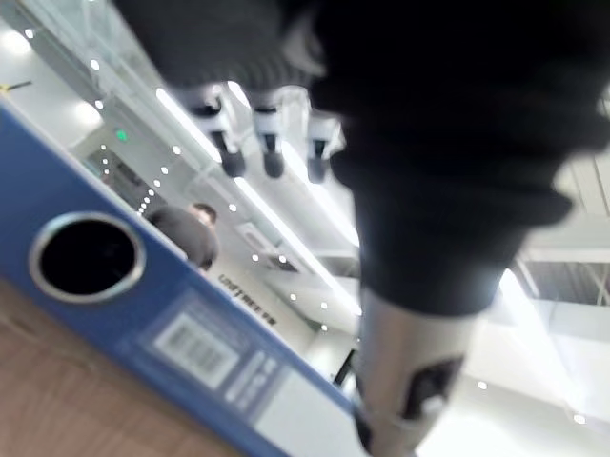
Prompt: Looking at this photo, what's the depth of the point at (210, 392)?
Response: 3.1 inches.

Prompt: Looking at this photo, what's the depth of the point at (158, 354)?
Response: 3.0 inches.

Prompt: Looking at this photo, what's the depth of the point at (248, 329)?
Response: 3.3 inches.

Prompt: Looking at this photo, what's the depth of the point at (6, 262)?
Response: 2.5 inches.

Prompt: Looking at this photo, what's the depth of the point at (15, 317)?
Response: 2.7 inches.

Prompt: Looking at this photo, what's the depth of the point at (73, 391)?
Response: 3.5 inches.

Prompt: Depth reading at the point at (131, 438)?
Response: Maybe 3.8 inches.

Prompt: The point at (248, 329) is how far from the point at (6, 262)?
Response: approx 2.3 inches

